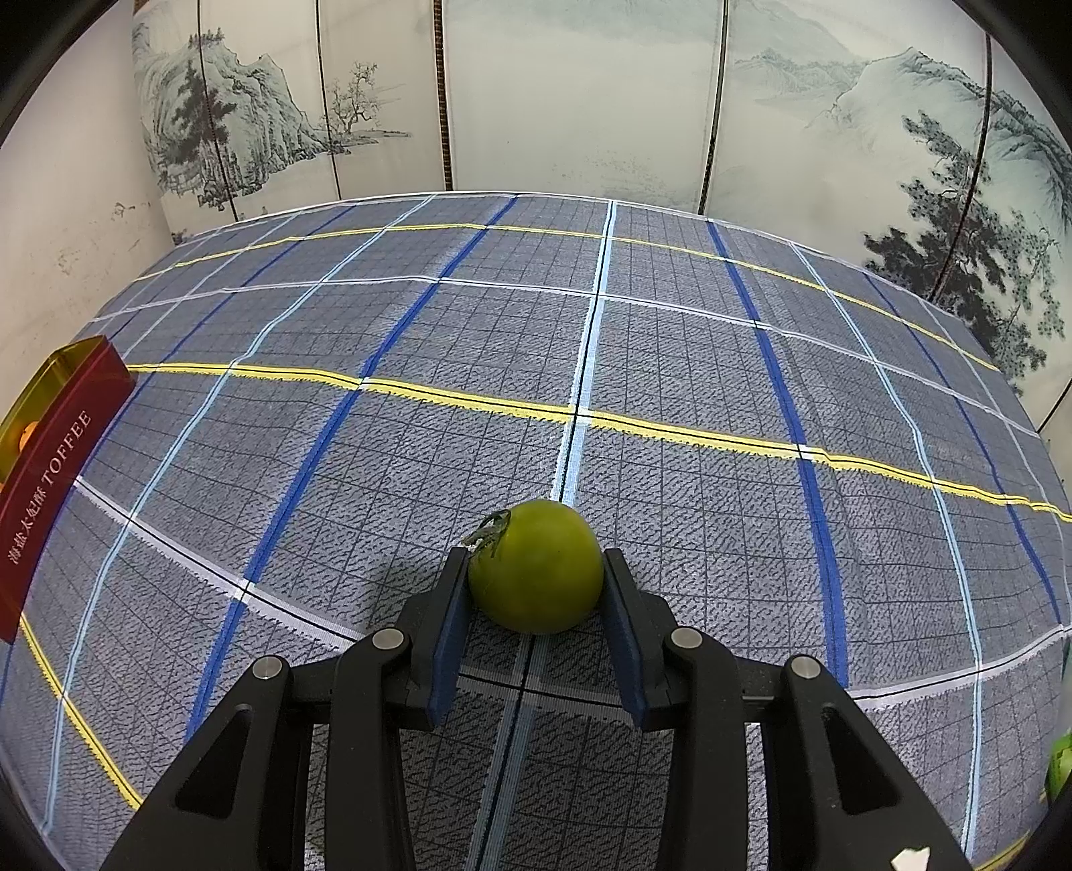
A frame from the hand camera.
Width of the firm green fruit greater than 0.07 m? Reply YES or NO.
NO
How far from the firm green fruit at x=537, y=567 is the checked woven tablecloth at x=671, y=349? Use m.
0.153
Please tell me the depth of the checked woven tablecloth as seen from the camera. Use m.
0.203
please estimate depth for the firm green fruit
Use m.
0.097
